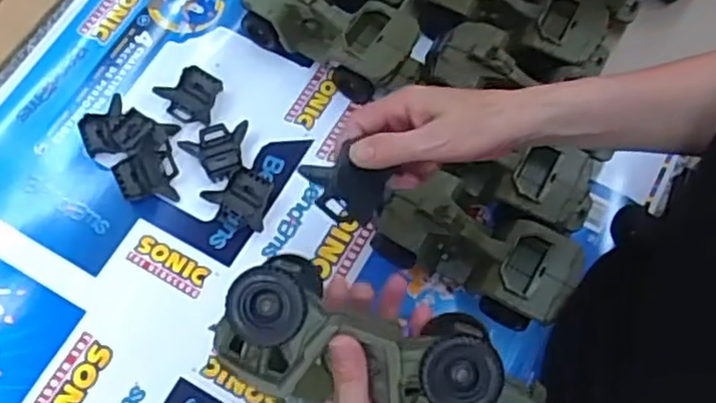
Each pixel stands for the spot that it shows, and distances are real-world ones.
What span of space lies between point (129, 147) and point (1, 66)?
0.176 metres

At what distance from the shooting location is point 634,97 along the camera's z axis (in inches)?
17.93

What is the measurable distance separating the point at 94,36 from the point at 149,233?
0.748 ft

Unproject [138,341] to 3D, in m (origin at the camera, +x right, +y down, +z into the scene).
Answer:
(-0.195, 0.124, 0.629)

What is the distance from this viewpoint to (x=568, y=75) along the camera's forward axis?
0.665 meters

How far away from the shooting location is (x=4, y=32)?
0.744 metres

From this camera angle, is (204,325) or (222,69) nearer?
(204,325)

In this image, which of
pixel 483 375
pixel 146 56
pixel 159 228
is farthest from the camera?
pixel 146 56

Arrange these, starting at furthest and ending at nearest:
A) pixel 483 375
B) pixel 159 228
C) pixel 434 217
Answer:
1. pixel 159 228
2. pixel 434 217
3. pixel 483 375

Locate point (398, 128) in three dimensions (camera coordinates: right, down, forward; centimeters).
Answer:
(2.7, -4.8, 47.1)

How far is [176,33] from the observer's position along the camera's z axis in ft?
2.447

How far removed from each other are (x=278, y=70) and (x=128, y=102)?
153 millimetres

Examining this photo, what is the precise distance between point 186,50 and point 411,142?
37.3 cm

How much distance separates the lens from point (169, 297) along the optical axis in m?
0.644

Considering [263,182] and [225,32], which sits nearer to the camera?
[263,182]

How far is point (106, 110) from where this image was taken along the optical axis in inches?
27.69

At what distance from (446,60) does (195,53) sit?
0.854 feet

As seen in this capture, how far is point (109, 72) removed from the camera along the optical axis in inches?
28.50

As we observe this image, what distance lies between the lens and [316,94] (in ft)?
2.365

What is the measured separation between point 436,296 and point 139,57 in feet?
1.283

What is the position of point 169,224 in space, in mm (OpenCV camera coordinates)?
(-177, 21, 666)

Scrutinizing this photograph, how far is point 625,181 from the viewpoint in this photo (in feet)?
2.178

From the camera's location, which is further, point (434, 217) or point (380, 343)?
point (434, 217)
